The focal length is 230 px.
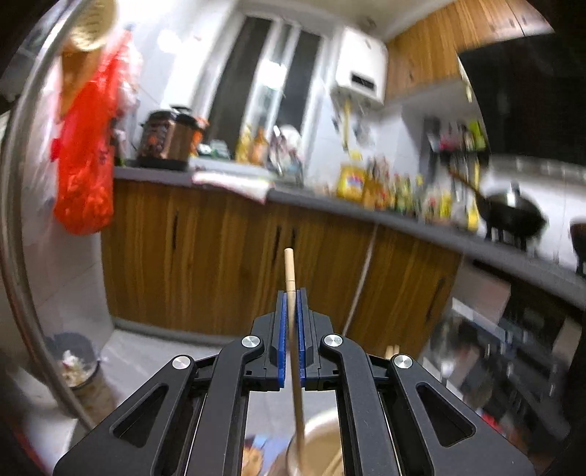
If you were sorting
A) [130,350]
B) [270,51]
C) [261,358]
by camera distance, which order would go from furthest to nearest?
[270,51], [130,350], [261,358]

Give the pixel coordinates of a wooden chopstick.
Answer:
(293,330)

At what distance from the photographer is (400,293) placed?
76.3 cm

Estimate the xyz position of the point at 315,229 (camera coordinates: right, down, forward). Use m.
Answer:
(0.088, -0.052, 0.916)

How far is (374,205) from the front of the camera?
4.232 feet

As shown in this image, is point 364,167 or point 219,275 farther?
point 364,167

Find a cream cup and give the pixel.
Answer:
(322,445)

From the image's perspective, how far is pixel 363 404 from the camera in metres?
0.045

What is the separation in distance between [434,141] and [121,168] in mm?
1638

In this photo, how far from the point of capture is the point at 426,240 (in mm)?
670

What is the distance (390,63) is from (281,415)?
2104 millimetres

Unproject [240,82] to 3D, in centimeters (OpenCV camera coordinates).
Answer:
(-37.8, -112.8, 127.7)

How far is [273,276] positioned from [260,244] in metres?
0.152

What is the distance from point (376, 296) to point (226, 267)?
640 millimetres

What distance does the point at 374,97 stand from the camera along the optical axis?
1.200m

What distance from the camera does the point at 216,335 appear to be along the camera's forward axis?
0.949 metres

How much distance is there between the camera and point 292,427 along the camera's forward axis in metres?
0.627

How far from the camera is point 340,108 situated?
1.311m

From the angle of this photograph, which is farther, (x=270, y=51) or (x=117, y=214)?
(x=270, y=51)
